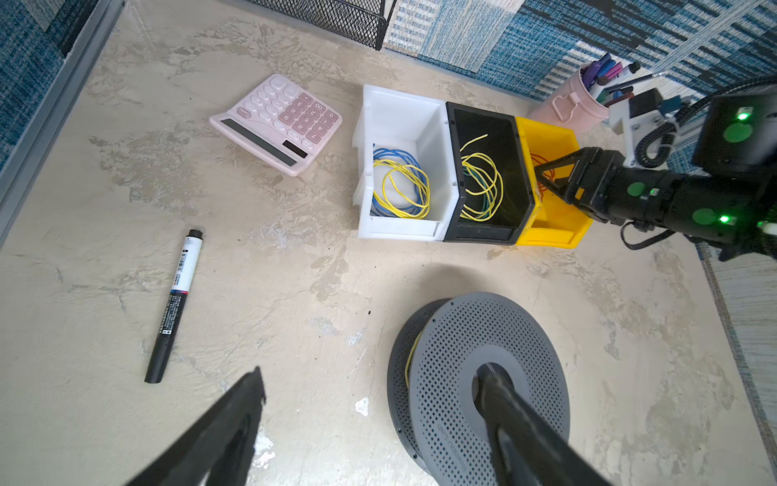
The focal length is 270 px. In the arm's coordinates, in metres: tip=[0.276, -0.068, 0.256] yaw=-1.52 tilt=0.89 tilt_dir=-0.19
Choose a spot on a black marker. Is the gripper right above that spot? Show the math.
Black marker: at (192, 244)
Where the gripper would land: (311, 366)
Offset right in the image: about -0.139 m
Offset up in the image: about 0.118 m
Image right, in the arm's axes = (cos(yaw), sin(yaw)) = (cos(-1.52), sin(-1.52)) = (0.051, -0.999)
Image up, in the arm's axes = (-sin(yaw), cos(yaw)) = (0.999, 0.051)
Move = offset right * image right + offset up * image up = -0.139 * (0.051, -0.999) + 0.118 * (0.999, 0.051) = (0.111, 0.145) m
Goal = tip + move = (0.276, -0.068) + (0.111, 0.145) = (0.387, 0.077) m
Length of the move = sqrt(0.111^2 + 0.145^2) = 0.183 m
Lined up (within 0.02 m)? 0.183 >= 0.02, so no
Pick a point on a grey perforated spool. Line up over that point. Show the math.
Grey perforated spool: at (481, 329)
Where the gripper would land: (311, 366)
Offset right in the image: about 0.182 m
Offset up in the image: about 0.034 m
Image right, in the arm's axes = (cos(yaw), sin(yaw)) = (cos(-1.52), sin(-1.52)) = (0.051, -0.999)
Image up, in the arm's axes = (-sin(yaw), cos(yaw)) = (0.999, 0.051)
Move = offset right * image right + offset up * image up = 0.182 * (0.051, -0.999) + 0.034 * (0.999, 0.051) = (0.043, -0.180) m
Goal = tip + move = (0.276, -0.068) + (0.043, -0.180) = (0.319, -0.248) m
Length of the move = sqrt(0.043^2 + (-0.180)^2) = 0.185 m
Lined up before the move (within 0.02 m)? 0.185 >= 0.02, so no
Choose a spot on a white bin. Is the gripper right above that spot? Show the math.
White bin: at (403, 120)
Where the gripper would land: (311, 366)
Offset right in the image: about 0.102 m
Offset up in the image: about 0.304 m
Image right, in the arm's axes = (cos(yaw), sin(yaw)) = (cos(-1.52), sin(-1.52)) = (0.051, -0.999)
Image up, in the arm's axes = (-sin(yaw), cos(yaw)) = (0.999, 0.051)
Move = offset right * image right + offset up * image up = 0.102 * (0.051, -0.999) + 0.304 * (0.999, 0.051) = (0.309, -0.086) m
Goal = tip + move = (0.276, -0.068) + (0.309, -0.086) = (0.585, -0.154) m
Length of the move = sqrt(0.309^2 + (-0.086)^2) = 0.321 m
Lined up (within 0.02 m)? 0.321 >= 0.02, so no
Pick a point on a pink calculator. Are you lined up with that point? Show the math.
Pink calculator: at (281, 124)
Where the gripper would land: (311, 366)
Offset right in the image: about -0.064 m
Offset up in the image: about 0.280 m
Image right, in the arm's axes = (cos(yaw), sin(yaw)) = (cos(-1.52), sin(-1.52)) = (0.051, -0.999)
Image up, in the arm's axes = (-sin(yaw), cos(yaw)) = (0.999, 0.051)
Move = offset right * image right + offset up * image up = -0.064 * (0.051, -0.999) + 0.280 * (0.999, 0.051) = (0.276, 0.078) m
Goal = tip + move = (0.276, -0.068) + (0.276, 0.078) = (0.552, 0.010) m
Length of the move = sqrt(0.276^2 + 0.078^2) = 0.287 m
Lined up (within 0.02 m)? 0.287 >= 0.02, so no
